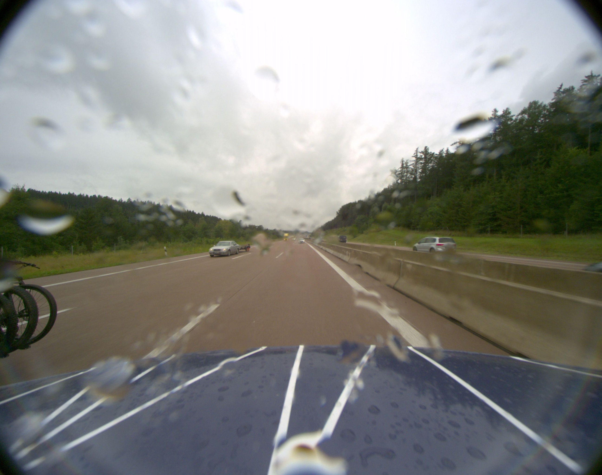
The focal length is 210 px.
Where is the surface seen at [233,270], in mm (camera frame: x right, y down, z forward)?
(-3619, 1630, 11178)

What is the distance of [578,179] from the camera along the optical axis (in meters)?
27.5

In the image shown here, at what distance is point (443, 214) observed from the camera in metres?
51.5

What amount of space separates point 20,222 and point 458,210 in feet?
257

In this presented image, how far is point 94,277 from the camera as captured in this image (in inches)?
407

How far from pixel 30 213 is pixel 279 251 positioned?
3606 cm

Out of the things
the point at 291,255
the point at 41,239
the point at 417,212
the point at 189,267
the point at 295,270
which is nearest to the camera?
the point at 295,270

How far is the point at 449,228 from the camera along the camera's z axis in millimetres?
50902

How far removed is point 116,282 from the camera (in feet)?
29.5

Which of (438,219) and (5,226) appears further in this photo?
(438,219)

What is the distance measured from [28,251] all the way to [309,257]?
42858 millimetres

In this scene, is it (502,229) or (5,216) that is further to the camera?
(502,229)

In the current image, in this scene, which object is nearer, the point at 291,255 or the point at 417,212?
the point at 291,255

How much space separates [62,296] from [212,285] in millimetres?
5053

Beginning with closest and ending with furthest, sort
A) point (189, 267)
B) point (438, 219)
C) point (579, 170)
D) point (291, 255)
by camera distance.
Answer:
point (189, 267), point (291, 255), point (579, 170), point (438, 219)

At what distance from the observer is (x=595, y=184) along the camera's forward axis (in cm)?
2511

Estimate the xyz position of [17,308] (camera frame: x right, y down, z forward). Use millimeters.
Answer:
(-3436, 833, 2554)

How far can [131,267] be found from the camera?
44.5ft

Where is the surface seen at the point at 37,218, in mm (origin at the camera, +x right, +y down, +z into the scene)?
(-38099, -3089, 30406)

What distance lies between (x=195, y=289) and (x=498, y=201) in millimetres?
50504

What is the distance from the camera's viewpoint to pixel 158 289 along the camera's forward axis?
24.5ft

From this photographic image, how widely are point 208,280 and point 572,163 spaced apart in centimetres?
4738

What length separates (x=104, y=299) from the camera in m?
6.30
